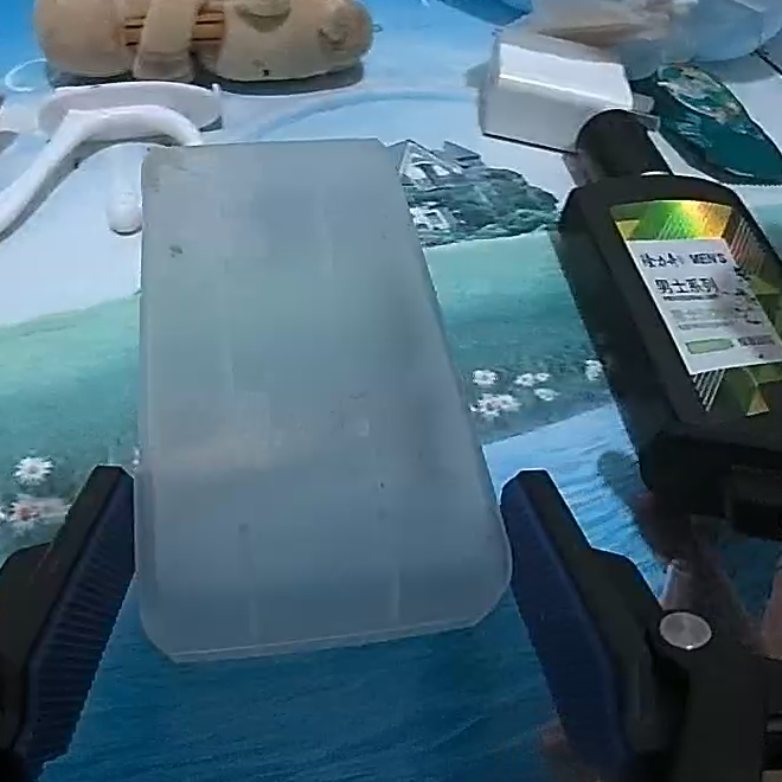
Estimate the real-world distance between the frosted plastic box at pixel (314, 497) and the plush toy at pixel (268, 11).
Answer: They're about 15.0 cm apart.
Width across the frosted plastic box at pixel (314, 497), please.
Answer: Around 5.5 cm across.
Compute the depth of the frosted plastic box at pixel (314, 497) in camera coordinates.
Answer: The camera is 10.9 cm from the frosted plastic box at pixel (314, 497).
